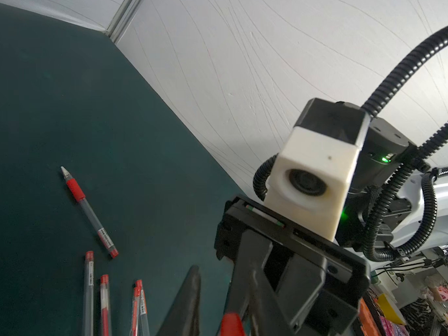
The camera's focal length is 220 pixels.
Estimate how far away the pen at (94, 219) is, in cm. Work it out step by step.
Real size ≈ 13.5 cm
Opposite edges: (61, 166), (116, 255)
Size in the image = √((116 - 61)² + (255 - 166)²) = 105 px
Depth = focal length × real size / size in the image = 220 × 13.5 / 105 = 28.3 cm
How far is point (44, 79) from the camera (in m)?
0.379
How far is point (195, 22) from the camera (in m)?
0.655
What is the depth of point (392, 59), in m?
0.558
